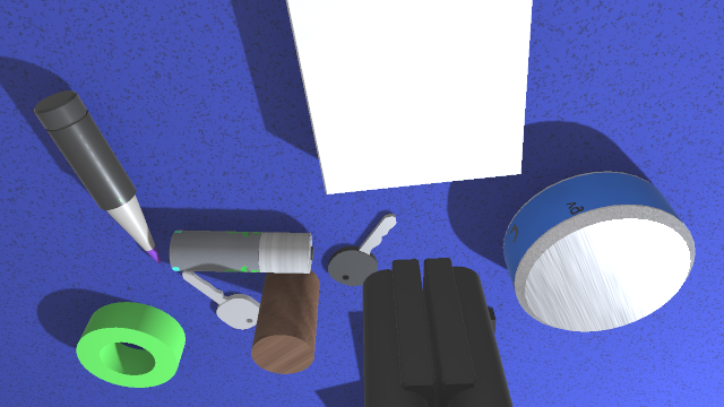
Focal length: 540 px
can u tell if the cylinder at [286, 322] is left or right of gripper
left
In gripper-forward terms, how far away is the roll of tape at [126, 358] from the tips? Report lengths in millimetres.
127 mm
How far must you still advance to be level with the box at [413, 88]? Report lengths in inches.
4.3 in
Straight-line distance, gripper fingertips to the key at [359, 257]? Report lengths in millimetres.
172 mm
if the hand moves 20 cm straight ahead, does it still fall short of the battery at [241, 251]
no
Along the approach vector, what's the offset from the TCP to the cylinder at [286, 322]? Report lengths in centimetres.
9.3 cm
